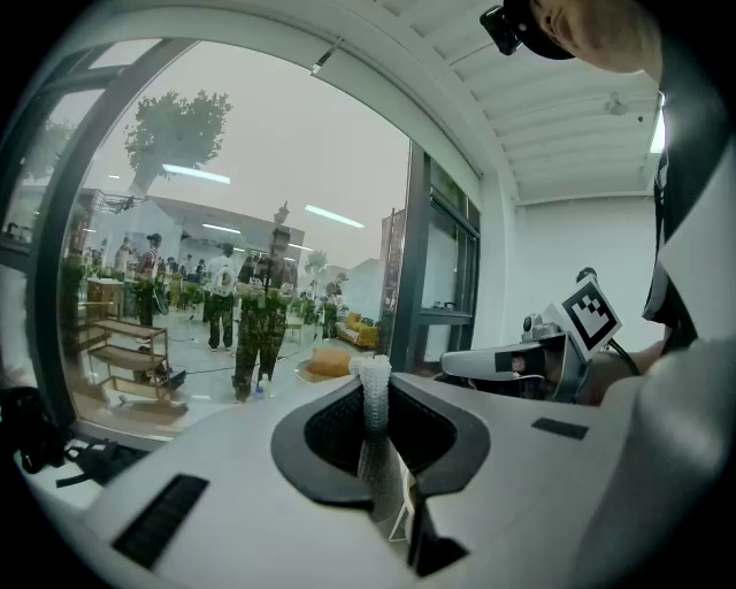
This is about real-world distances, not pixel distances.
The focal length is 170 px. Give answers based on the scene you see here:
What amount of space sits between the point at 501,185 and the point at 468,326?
58.44 inches

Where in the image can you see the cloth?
(374,403)

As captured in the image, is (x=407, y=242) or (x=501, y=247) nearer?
(x=407, y=242)

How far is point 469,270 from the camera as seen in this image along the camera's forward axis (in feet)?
4.827

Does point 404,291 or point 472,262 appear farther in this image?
point 472,262

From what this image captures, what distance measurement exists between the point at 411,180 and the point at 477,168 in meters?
1.039

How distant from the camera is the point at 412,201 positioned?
38.82 inches

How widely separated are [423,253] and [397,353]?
0.569 metres

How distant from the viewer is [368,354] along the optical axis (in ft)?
3.338

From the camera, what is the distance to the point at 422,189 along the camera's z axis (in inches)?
36.48

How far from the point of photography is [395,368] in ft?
2.945

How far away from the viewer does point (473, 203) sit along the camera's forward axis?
4.351 feet

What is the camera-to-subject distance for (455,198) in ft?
3.900

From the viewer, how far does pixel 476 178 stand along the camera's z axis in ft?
4.700

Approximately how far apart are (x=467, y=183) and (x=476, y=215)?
1.076 feet

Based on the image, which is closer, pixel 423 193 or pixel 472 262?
pixel 423 193

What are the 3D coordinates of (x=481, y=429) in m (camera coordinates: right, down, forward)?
(0.062, 0.077, 0.071)

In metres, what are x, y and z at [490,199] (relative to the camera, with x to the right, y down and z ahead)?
(1.204, -0.920, 1.419)
